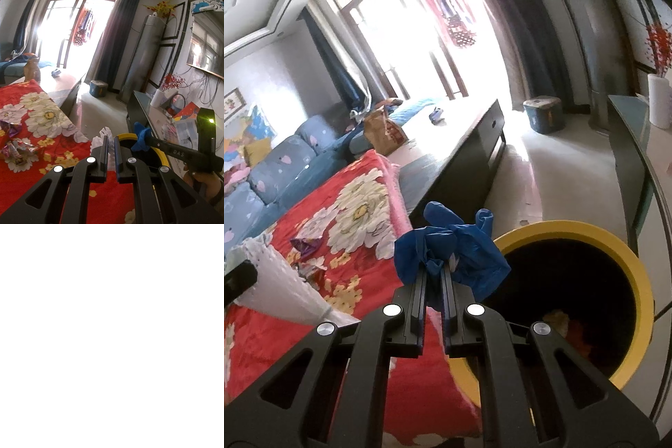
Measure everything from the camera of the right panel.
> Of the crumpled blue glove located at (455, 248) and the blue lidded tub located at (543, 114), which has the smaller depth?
crumpled blue glove
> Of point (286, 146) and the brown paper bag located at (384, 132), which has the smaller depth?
brown paper bag located at (384, 132)
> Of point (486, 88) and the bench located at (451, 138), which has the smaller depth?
bench located at (451, 138)
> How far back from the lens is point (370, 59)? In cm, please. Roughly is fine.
202
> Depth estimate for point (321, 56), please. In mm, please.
1792
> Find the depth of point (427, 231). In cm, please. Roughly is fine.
12
